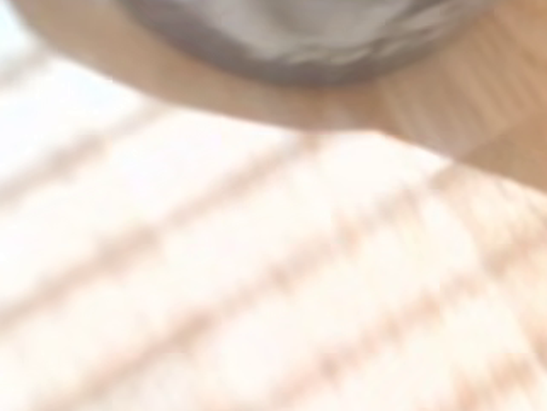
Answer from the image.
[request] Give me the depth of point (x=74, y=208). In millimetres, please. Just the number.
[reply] 200
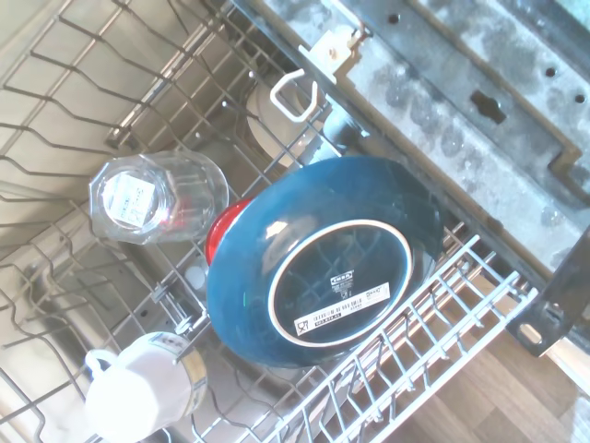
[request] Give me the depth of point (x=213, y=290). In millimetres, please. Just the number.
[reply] 407
